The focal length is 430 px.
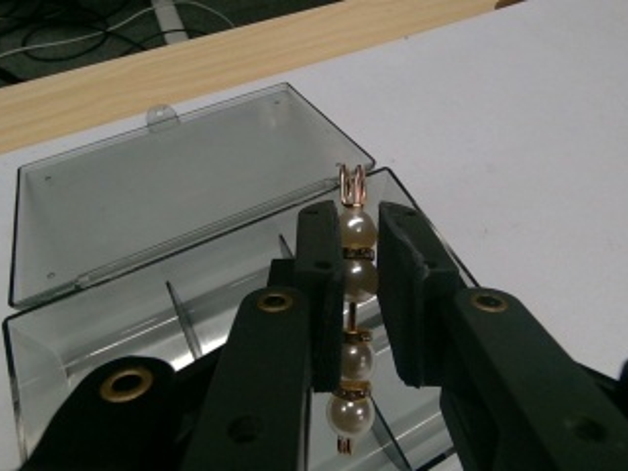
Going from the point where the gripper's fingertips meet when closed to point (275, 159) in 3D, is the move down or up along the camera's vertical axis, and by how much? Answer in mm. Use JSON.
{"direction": "up", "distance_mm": 47}

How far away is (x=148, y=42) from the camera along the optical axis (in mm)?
1424

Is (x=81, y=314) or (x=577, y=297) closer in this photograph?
(x=81, y=314)

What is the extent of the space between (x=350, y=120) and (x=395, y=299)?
0.738 feet

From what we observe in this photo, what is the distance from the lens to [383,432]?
7.43 inches

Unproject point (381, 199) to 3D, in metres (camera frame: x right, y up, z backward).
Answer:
(0.037, 0.020, -0.230)

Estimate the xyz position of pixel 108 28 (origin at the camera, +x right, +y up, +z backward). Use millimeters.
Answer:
(-695, 704, -1462)

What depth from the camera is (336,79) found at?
0.317 meters

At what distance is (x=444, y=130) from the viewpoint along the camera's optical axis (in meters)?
0.288

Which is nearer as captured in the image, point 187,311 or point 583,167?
point 187,311

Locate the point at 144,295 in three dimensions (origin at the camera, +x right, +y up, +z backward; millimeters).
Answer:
(-81, -29, -206)

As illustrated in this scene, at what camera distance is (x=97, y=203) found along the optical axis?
249mm

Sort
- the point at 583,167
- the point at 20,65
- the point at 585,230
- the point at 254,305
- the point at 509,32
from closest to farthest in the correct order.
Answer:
the point at 254,305
the point at 585,230
the point at 583,167
the point at 509,32
the point at 20,65

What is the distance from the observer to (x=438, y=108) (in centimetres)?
30.0

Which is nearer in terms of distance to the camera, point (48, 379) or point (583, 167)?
point (48, 379)

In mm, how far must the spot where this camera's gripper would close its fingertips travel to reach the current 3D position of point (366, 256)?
8

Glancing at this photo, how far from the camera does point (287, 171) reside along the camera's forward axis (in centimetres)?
24.4

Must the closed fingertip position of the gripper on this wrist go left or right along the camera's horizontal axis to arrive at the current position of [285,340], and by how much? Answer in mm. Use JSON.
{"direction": "left", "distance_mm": 18}

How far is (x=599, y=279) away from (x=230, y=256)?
0.656ft

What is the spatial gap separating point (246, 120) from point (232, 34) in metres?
0.139

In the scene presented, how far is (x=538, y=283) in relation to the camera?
22.7 cm

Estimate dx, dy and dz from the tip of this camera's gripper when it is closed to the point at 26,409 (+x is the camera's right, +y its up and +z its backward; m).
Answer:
(-0.120, -0.062, -0.048)

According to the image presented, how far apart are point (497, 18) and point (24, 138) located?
38.9 cm

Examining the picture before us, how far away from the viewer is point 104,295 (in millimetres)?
194

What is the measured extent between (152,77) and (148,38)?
1.280 m

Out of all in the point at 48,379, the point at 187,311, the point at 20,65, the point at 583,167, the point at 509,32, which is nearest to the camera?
the point at 48,379

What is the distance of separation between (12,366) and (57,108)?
0.784 feet
